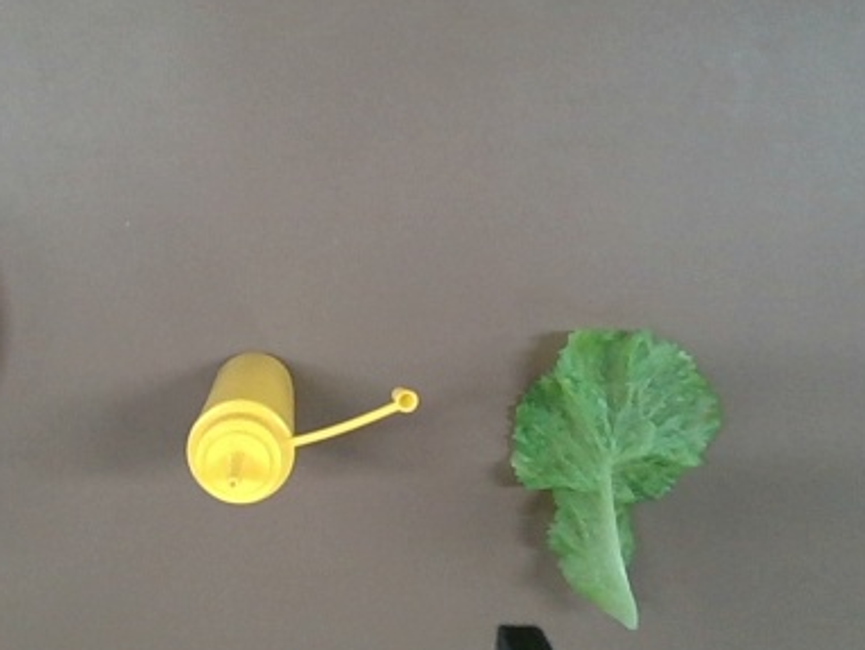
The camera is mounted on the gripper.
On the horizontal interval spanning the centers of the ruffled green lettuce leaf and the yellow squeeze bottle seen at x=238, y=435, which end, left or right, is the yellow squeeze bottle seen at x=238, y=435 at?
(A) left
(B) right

(A) left

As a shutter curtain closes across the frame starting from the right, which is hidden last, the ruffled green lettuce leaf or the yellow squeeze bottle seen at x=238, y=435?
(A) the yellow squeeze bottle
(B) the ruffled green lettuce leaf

(A) the yellow squeeze bottle

